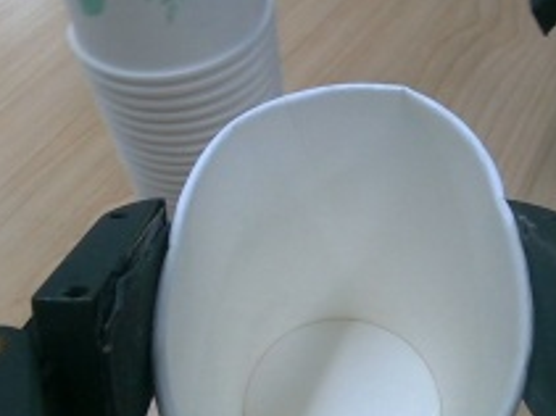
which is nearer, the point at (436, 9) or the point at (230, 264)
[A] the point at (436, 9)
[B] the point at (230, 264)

B

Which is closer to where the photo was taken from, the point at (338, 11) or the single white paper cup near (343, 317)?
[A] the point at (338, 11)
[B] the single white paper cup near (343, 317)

B

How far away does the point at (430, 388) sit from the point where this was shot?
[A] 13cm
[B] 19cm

A

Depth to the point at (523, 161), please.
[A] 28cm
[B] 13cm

A

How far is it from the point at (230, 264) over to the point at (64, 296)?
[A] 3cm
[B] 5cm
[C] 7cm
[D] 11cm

B

